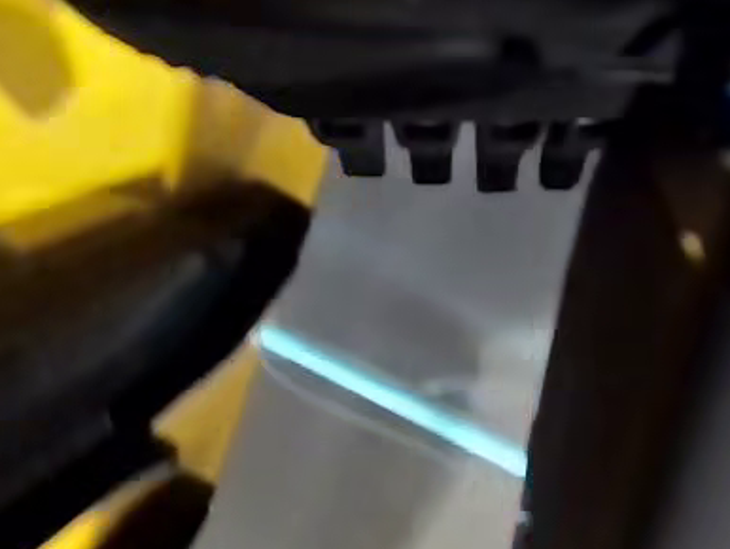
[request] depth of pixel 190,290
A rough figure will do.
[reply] ~27 cm
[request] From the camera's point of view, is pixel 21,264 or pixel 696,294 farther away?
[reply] pixel 21,264
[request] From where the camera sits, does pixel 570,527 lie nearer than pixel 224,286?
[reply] yes
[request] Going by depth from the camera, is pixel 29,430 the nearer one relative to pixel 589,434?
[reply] no
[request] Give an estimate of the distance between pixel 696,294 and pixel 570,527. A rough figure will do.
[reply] ~3 cm
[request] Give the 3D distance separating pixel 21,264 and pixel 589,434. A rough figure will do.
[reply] ~20 cm
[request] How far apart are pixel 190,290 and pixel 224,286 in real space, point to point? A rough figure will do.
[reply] ~3 cm
